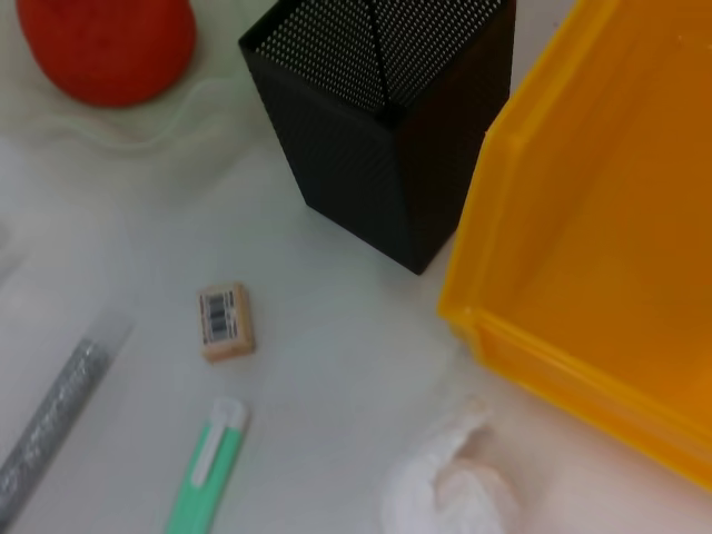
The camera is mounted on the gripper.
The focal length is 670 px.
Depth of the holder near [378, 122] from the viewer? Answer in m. ~0.220 m.
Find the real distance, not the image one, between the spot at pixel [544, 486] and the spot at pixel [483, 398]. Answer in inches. ~1.6 in.
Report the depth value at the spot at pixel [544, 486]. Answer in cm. ~26.3 cm.
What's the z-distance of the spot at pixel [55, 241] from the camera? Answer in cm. ~34.5 cm.
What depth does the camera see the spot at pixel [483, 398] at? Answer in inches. ~11.0 in.
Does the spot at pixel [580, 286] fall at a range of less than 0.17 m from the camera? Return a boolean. False
